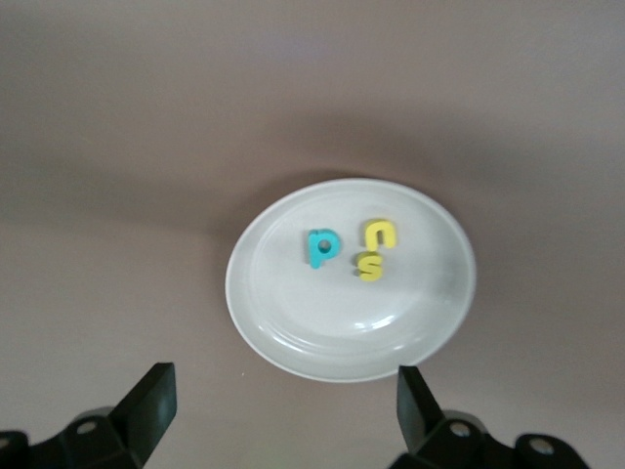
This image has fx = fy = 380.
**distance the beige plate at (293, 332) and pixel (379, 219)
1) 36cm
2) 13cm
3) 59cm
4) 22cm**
2

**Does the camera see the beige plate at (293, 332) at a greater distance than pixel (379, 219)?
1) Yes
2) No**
1

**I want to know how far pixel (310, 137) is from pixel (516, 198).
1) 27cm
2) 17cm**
2

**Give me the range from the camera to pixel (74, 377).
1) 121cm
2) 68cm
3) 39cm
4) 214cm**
3

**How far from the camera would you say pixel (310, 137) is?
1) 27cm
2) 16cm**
1

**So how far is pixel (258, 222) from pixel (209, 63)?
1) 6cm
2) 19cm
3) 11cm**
3

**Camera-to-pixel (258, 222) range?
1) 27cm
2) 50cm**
1

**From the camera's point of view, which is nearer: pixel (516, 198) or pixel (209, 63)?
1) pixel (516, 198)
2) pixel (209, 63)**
2

